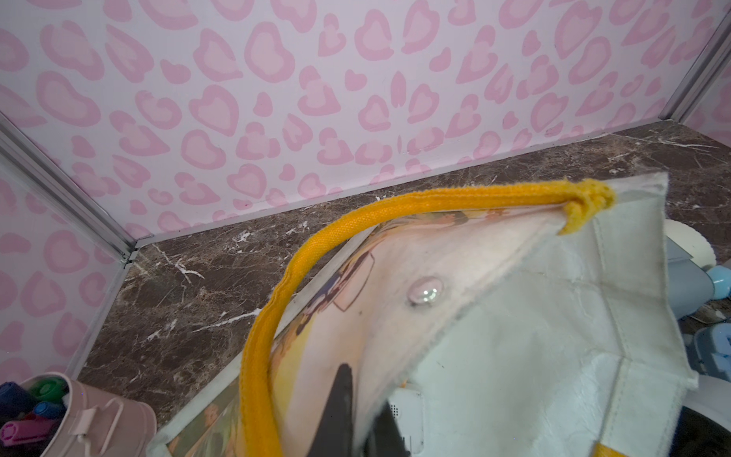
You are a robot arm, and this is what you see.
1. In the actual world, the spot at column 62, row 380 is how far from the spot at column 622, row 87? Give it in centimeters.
94.3 cm.
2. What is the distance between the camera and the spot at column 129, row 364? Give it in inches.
14.1 in.
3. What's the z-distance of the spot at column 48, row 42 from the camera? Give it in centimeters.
32.5 cm.
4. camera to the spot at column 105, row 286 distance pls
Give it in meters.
0.499 m.
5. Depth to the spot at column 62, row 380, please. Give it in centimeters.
24.2 cm.
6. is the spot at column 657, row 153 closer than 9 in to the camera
No.
